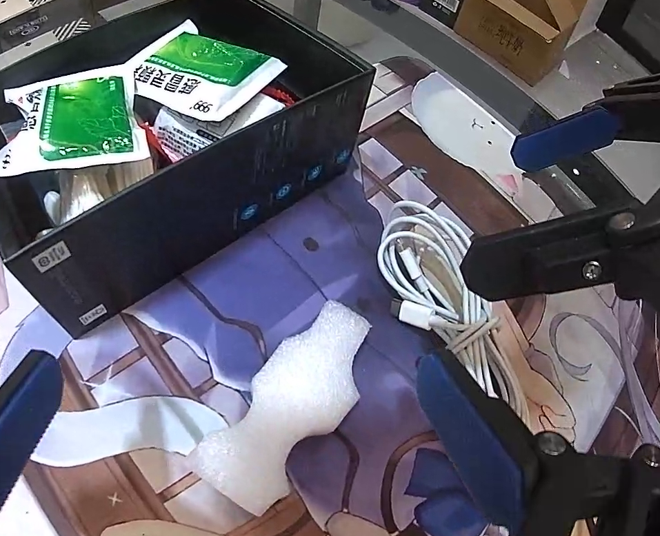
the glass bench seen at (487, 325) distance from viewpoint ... not found
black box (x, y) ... (189, 213)
